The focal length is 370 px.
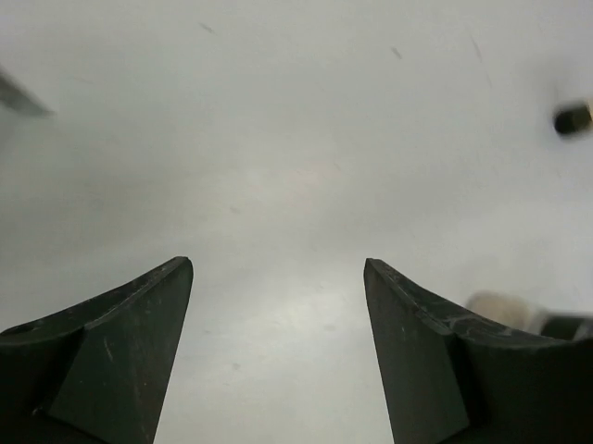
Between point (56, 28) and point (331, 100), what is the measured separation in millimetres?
258

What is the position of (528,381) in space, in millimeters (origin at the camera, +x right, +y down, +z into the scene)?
(33, 22, 50)

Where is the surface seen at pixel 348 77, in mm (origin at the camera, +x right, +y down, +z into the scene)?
(63, -158, 387)

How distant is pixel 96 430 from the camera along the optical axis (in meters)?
0.081

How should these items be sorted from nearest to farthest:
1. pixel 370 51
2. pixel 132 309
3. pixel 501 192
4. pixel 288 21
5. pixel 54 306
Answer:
1. pixel 132 309
2. pixel 54 306
3. pixel 288 21
4. pixel 370 51
5. pixel 501 192

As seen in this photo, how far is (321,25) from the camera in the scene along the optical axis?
0.379 m

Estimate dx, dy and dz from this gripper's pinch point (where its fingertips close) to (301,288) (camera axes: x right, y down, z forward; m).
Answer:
(0.018, 0.047, 0.222)

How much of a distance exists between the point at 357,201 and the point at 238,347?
7.57 inches

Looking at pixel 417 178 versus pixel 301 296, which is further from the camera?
pixel 417 178

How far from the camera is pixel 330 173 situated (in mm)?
380

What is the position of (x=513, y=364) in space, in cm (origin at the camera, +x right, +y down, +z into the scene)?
(3.1, 1.9, 5.0)

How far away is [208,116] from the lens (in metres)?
0.347

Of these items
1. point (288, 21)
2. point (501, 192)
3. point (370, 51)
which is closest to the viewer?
point (288, 21)

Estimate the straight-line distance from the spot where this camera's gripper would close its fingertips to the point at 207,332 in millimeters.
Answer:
226

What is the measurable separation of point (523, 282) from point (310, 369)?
290 millimetres

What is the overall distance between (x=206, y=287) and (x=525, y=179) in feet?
1.334

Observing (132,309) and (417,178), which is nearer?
(132,309)

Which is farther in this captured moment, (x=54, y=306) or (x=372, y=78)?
(x=372, y=78)

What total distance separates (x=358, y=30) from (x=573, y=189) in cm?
35.0

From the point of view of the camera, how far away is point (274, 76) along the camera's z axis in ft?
1.197

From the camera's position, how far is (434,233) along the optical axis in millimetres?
414

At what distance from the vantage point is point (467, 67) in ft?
1.406

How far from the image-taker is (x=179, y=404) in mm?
338

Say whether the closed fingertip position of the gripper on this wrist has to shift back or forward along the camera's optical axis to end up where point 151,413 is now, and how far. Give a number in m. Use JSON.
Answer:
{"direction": "back", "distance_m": 0.040}

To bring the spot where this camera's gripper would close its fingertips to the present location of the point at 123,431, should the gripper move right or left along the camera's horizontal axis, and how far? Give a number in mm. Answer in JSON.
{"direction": "left", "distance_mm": 37}

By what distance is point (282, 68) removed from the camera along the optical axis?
1.204 ft

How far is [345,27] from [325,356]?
1.147 ft
